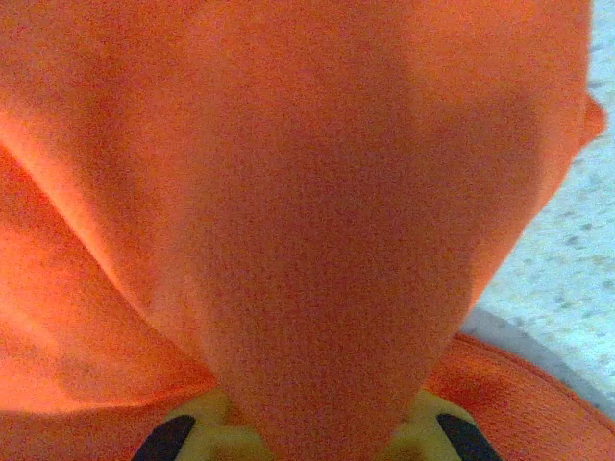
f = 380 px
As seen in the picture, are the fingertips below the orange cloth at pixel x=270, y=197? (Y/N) Y.
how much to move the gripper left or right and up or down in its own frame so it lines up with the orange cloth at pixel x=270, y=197 Left by 1.1 centimeters / up by 3.8 centimeters.
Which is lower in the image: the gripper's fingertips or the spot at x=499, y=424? The spot at x=499, y=424.
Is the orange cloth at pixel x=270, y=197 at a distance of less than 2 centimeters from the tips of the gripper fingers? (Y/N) N.
